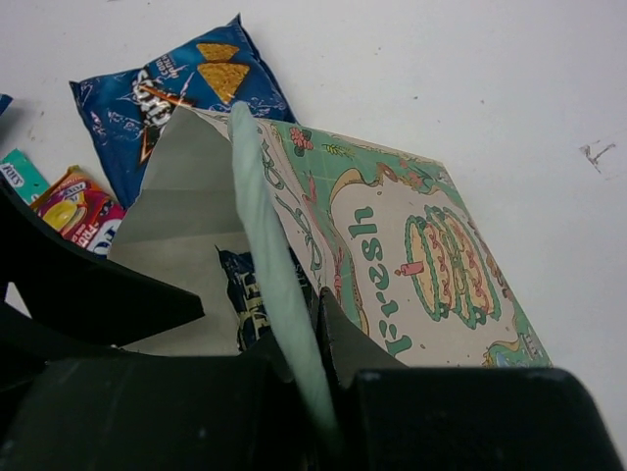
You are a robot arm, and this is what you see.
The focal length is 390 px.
1. Could you estimate how far the surface at (378, 242) is from the camera? Reply in plain English.
From the lens, the surface at (378, 242) is about 19.9 cm away.
2. The surface at (72, 70) is how far from the camera? Reply in plain English.
Measured from the camera, the surface at (72, 70) is 53.9 cm away.
3. please estimate depth for the surface at (310, 138)
Reply in plain English.
From where the picture was taken, the surface at (310, 138) is about 19.3 cm away.
4. For the surface at (50, 183) and the surface at (163, 285), whose distance to the camera is larger? Reply in plain English.
Of the surface at (50, 183) and the surface at (163, 285), the more remote from the camera is the surface at (50, 183).
5. How far does the surface at (578, 104) lie from the point of view of this shot? Reply in plain English.
Along the camera's viewing axis, the surface at (578, 104) is 42.7 cm out.
6. How far is the surface at (140, 249) from me, looking through this camera? Reply in plain English.
From the lens, the surface at (140, 249) is about 23.3 cm away.
